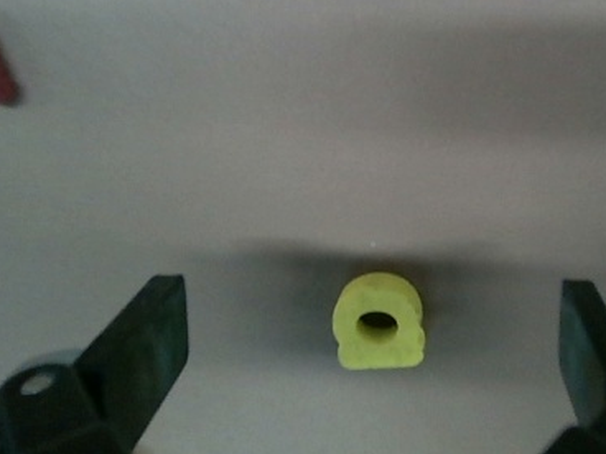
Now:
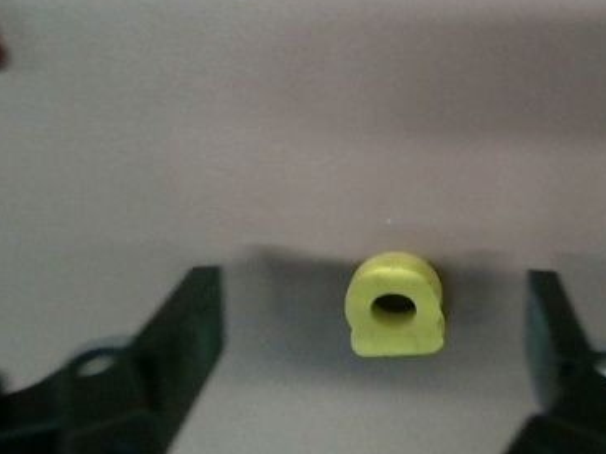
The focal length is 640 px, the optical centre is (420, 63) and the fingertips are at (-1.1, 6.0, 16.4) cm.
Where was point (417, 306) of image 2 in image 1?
[399, 324]
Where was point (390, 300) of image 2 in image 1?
[374, 317]
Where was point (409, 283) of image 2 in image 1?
[391, 302]
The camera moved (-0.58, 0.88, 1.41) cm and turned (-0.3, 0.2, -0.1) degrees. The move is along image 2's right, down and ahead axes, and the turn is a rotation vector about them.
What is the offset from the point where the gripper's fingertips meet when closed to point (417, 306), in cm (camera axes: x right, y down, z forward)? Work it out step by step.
Match in image 1: (399, 324)
Lens distortion: small
With the camera's turn undone = (399, 324) rotated by (0.3, -0.2, 0.1) degrees = (396, 320)
Shift in x = 396 − 417 = -21 px
Pixels from centre = 396 − 420 = -24 px
Depth = (focal length × move right − pixels from centre × move ahead) / shift = (640 × (-0.58) − (-24) × 1.41) / (-21) = (-371.2 − (-33.84)) / (-21) = -337.36 / (-21) = 16.1 cm
Right of the camera = (x − centre x) × depth / focal length = (417 − 420) × 16.1 / 640 = -0.1 cm
Down from the camera = (y − centre y) × depth / focal length = (306 − 63) × 16.1 / 640 = 6.1 cm
From the fingertips = (right, down, depth) − fingertips = (-0.1, 6.1, 16.1) − (-1.1, 6.0, 16.4) = (1.0, 0.1, -0.3) cm
Between the fingers? yes
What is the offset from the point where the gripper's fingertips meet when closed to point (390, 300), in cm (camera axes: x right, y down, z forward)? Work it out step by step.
Match in image 1: (374, 317)
Lens distortion: small
With the camera's turn undone = (374, 317) rotated by (0.3, -0.2, 0.1) degrees = (371, 313)
Shift in x = 371 − 390 = -19 px
Pixels from centre = 371 − 420 = -49 px
Depth = (focal length × move right − pixels from centre × move ahead) / shift = (640 × (-0.58) − (-49) × 1.41) / (-19) = (-371.2 − (-69.09)) / (-19) = -302.11 / (-19) = 15.9 cm
Right of the camera = (x − centre x) × depth / focal length = (390 − 420) × 15.9 / 640 = -0.7 cm
Down from the camera = (y − centre y) × depth / focal length = (300 − 63) × 15.9 / 640 = 5.9 cm
From the fingertips = (right, down, depth) − fingertips = (-0.7, 5.9, 15.9) − (-1.1, 6.0, 16.4) = (0.4, -0.1, -0.5) cm
Between the fingers? yes
